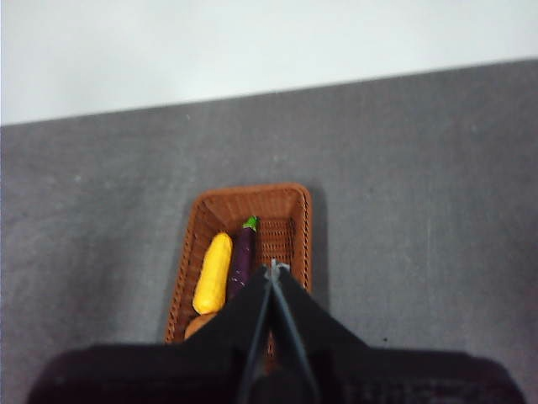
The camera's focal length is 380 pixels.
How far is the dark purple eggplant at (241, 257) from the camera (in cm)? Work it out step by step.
Actual span ~ 3.1 cm
Edge pixels: (232, 256), (253, 259)
Span in the image = sqrt((253 - 232)**2 + (259 - 256)**2) = 21 px
Distance from the camera = focal length * actual span / span in the image = 380 * 3.1 / 21 = 56.1 cm
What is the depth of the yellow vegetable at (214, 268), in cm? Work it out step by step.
Actual span ~ 12.5 cm
Edge pixels: (206, 313), (222, 232)
Span in the image = sqrt((222 - 206)**2 + (313 - 232)**2) = 83 px
Distance from the camera = focal length * actual span / span in the image = 380 * 12.5 / 83 = 57.2 cm
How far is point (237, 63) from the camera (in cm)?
75.9
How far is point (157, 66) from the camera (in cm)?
77.8
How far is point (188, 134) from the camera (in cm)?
79.1
